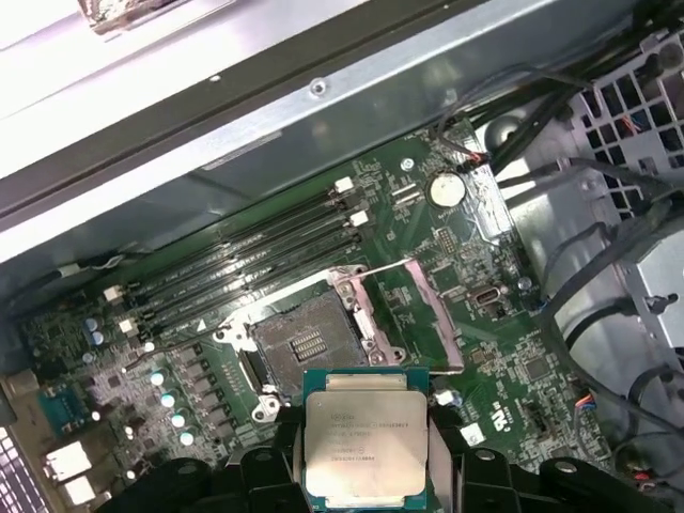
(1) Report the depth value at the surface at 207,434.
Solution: 0.268 m
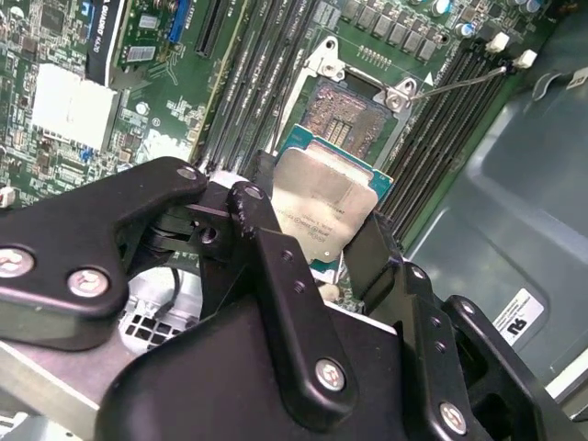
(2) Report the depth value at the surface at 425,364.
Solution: 0.077 m
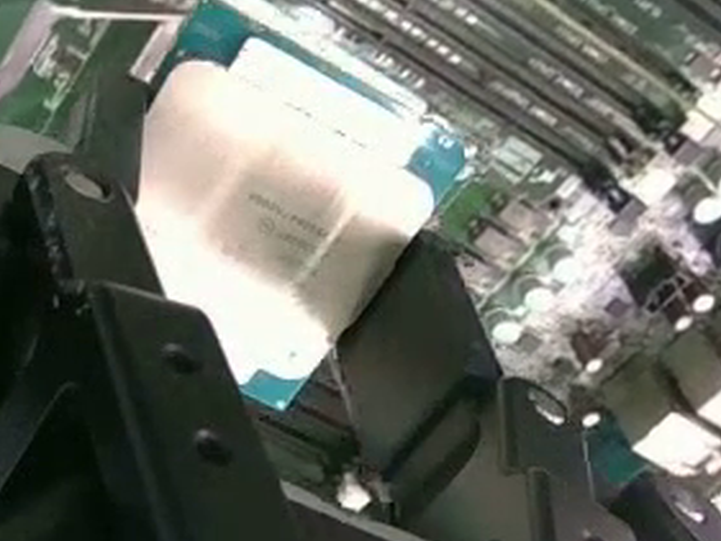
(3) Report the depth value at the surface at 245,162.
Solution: 0.140 m
